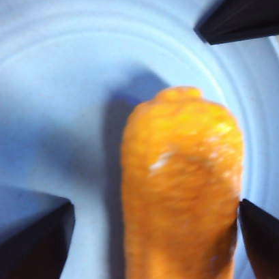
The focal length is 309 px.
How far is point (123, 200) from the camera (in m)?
0.121
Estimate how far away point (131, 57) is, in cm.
14.1
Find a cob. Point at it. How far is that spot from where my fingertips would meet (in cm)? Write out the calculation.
Where the fingertips would meet: at (160, 209), depth ≈ 12.3 cm
Cob: at (181, 189), depth ≈ 10.8 cm
Forward = object depth − fingertip depth = 10.8 − 12.3 = -1.5 cm
Right of the fingertips ≈ 0.7 cm
Down from the fingertips ≈ -1.1 cm
Straight-line distance = √(forward² + right² + down²) = √((-1.5)² + 0.7² + (-1.1)²) = 2.0 cm
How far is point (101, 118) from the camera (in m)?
0.137
